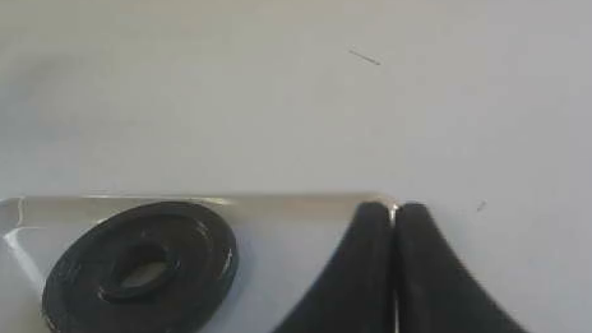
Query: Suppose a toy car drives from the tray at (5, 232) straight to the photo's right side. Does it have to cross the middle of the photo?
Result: Yes.
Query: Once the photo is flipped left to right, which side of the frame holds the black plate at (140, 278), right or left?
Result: Right.
